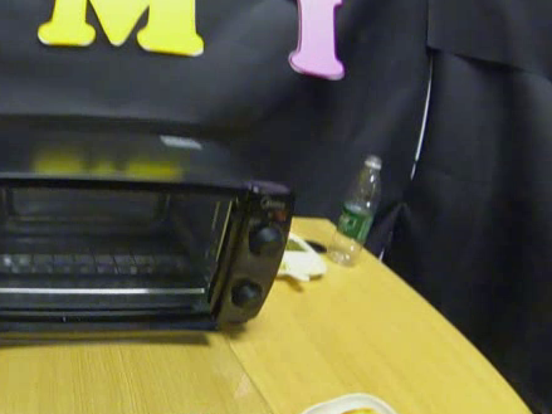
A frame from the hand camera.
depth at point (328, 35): 36.2 inches
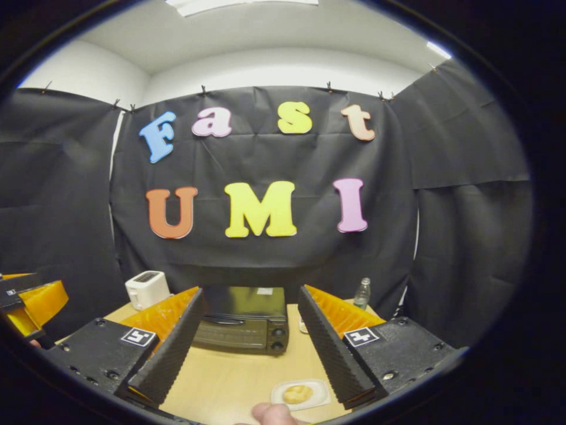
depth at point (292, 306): 30.3 inches
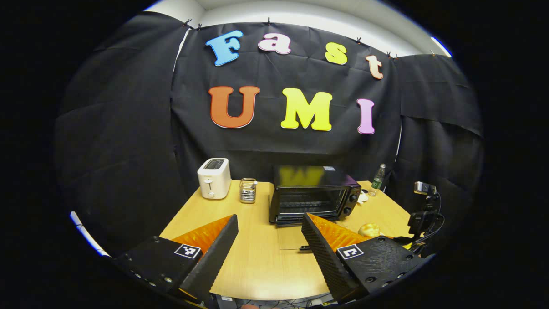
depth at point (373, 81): 30.6 inches
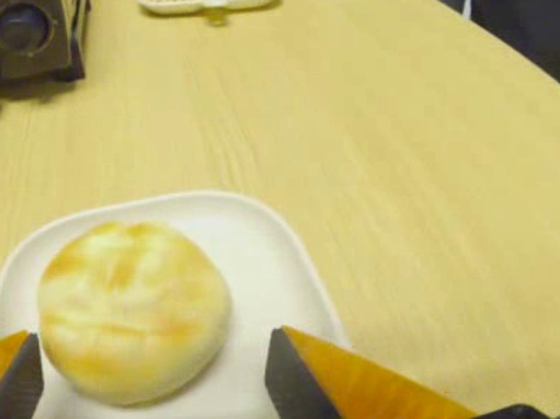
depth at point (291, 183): 9.9 inches
